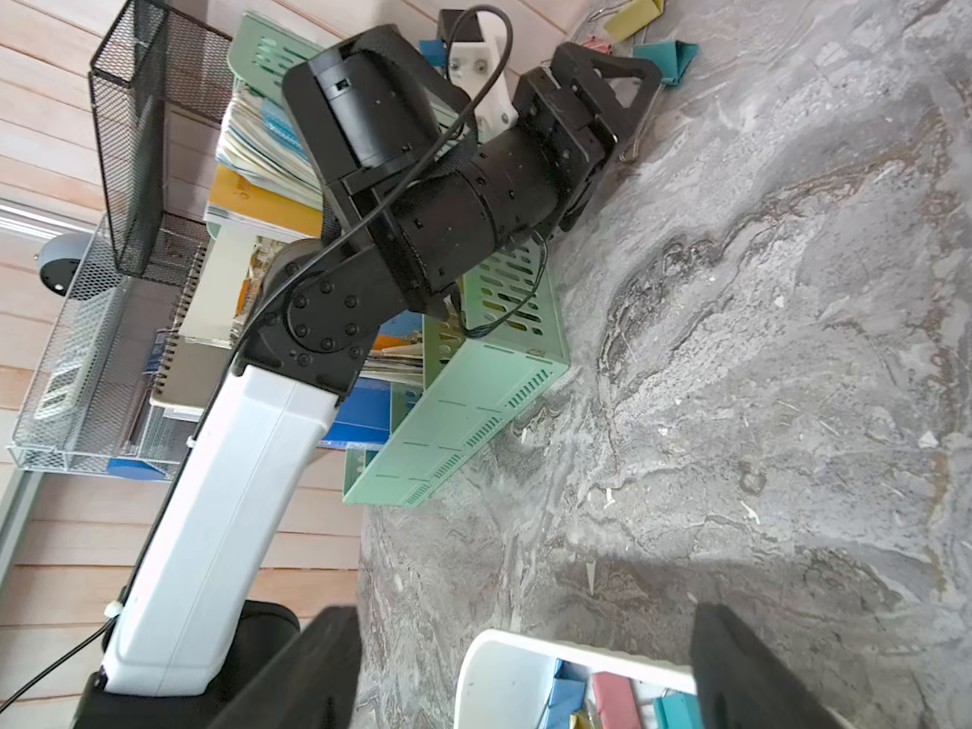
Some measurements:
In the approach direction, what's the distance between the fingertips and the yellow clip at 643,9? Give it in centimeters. approx. 38.8 cm
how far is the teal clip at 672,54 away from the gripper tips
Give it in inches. approx. 14.0 in
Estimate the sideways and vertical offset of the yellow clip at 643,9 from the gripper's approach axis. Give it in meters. right by 0.084 m, up by 0.136 m
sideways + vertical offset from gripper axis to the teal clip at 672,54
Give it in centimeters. right by 9.5 cm, up by 10.4 cm
